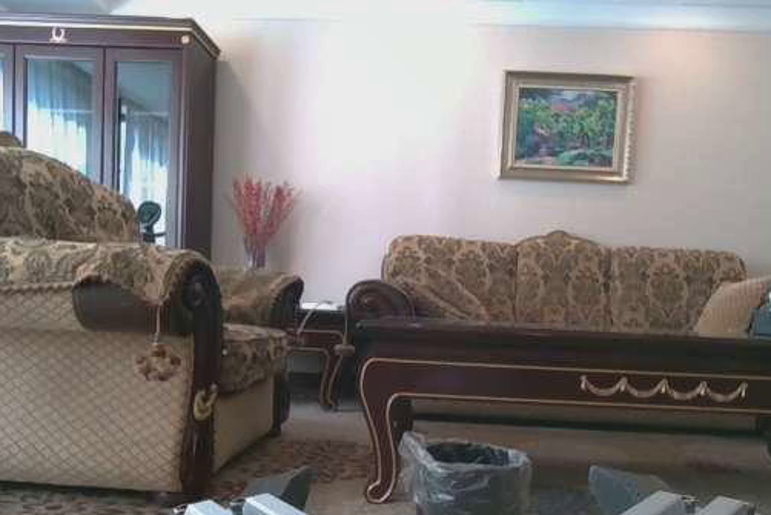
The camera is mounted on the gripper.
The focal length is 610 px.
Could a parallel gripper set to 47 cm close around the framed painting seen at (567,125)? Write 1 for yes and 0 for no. 0
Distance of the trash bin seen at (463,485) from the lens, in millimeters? 1131 mm
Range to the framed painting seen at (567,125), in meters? 3.632 m
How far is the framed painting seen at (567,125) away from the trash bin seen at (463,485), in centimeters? 306.2 cm
